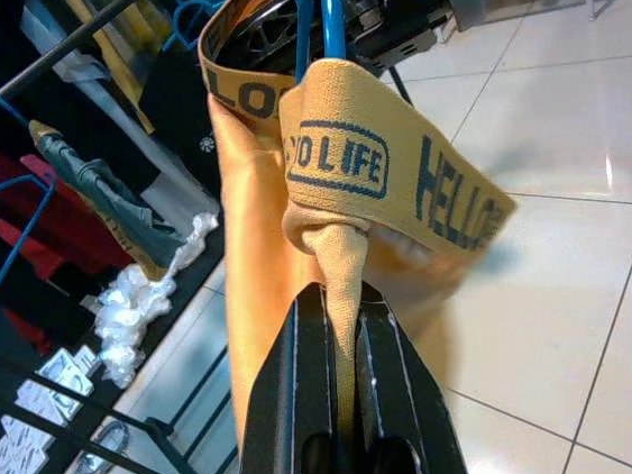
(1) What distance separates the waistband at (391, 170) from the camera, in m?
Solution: 0.099m
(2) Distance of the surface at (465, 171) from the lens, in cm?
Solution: 13.1cm
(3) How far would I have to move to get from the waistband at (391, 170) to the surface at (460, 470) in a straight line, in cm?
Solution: 5.9cm
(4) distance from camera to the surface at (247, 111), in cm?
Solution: 16.0cm
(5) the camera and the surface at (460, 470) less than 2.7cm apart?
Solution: no
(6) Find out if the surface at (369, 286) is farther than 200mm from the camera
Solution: no
